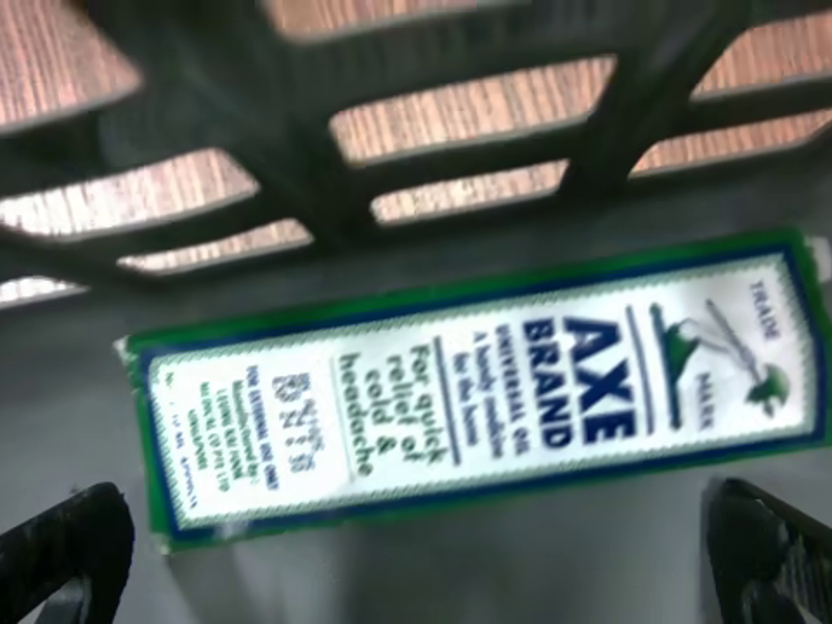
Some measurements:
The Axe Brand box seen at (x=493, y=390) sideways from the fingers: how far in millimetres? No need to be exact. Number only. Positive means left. -10
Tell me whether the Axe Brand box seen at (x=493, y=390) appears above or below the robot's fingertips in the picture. above
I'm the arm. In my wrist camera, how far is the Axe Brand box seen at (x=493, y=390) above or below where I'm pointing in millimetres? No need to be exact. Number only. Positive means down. -30
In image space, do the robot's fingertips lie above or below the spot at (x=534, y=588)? above
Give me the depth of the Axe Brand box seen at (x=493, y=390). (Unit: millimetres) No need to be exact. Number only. 75
